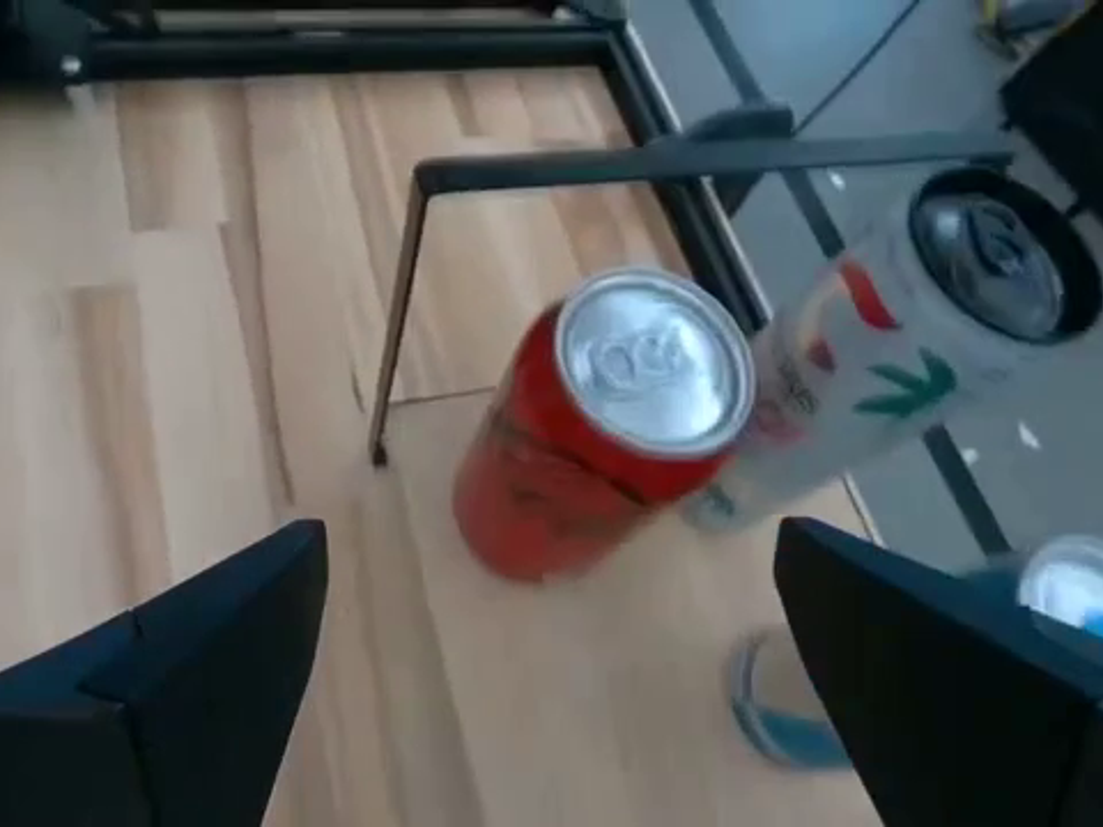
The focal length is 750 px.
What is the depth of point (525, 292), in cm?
39.9
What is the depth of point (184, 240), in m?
0.368
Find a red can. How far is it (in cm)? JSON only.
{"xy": [616, 414], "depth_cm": 18.2}
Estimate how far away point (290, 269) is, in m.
0.374
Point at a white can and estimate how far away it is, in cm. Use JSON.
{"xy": [963, 288], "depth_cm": 18.1}
